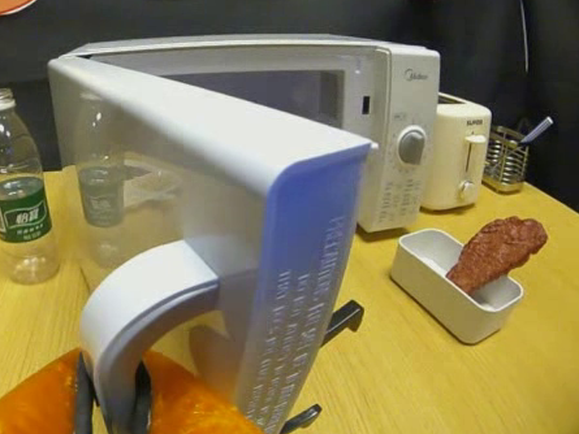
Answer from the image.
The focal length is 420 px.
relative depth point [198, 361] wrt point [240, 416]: 3.2 centimeters
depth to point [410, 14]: 83.8 centimeters
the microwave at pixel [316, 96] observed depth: 46.0 centimeters
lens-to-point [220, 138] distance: 10.3 centimeters
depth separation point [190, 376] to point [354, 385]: 17.3 centimeters
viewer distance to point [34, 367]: 25.7 centimeters
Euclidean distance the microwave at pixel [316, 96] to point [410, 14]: 58.6 centimeters
